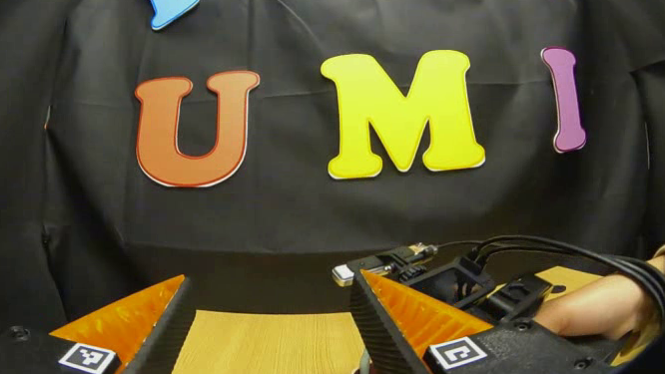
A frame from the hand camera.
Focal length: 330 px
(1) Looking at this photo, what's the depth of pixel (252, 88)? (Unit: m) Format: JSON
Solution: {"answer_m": 0.61}
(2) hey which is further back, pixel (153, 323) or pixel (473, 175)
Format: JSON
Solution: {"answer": "pixel (473, 175)"}
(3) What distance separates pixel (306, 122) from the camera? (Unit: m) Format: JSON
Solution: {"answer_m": 0.62}
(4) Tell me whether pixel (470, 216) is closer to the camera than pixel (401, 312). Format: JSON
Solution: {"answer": false}
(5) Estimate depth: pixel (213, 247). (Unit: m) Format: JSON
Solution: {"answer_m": 0.59}
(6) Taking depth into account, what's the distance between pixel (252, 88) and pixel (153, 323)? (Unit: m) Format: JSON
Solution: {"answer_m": 0.60}
